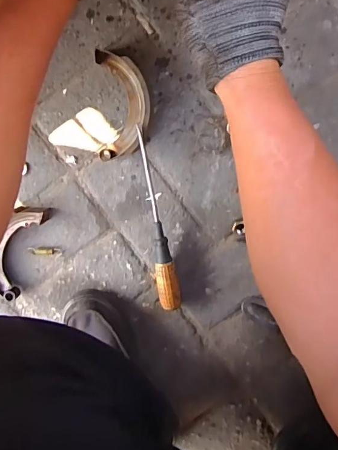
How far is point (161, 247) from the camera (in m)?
0.547
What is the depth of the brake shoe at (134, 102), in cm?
54.8
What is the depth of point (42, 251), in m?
0.593
